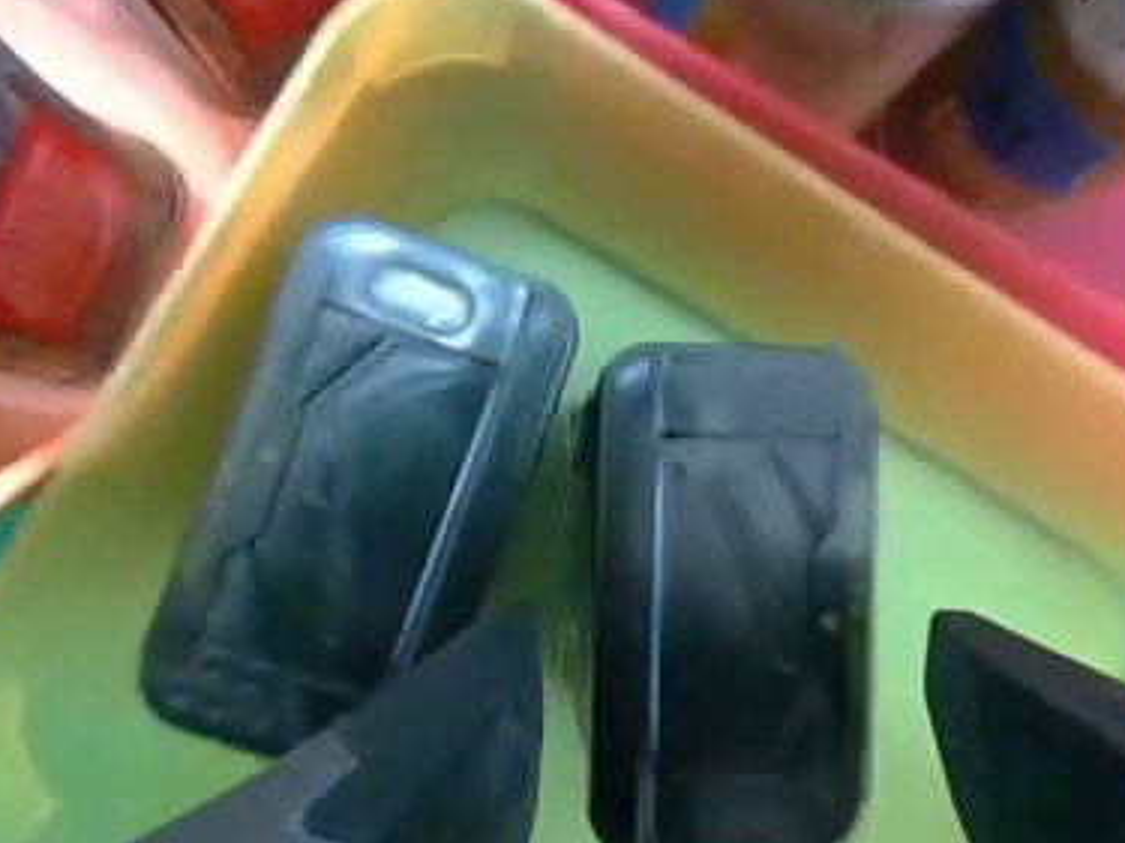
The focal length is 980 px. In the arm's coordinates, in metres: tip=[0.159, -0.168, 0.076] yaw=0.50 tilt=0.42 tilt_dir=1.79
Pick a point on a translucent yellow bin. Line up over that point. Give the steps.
Translucent yellow bin: pixel (220, 292)
Going straight down, the gripper lands at: (749, 644)
Error right in the picture ≈ -0.062 m
Error up in the picture ≈ 0.042 m
Picture right, in the arm's axes = (cos(yaw), sin(yaw)) = (cos(0.50), sin(0.50)) = (0.878, 0.479)
Picture up, in the arm's axes = (-sin(yaw), cos(yaw)) = (-0.479, 0.878)
Move = error right × picture right + error up × picture up = -0.062 × (0.878, 0.479) + 0.042 × (-0.479, 0.878) = (-0.075, 0.007) m
Goal = tip + move = (0.159, -0.168) + (-0.075, 0.007) = (0.084, -0.161) m
Distance to move = √((-0.075)² + 0.007²) = 0.075 m
Already lined up (within 0.02 m)? 0.075 ≥ 0.02, so no
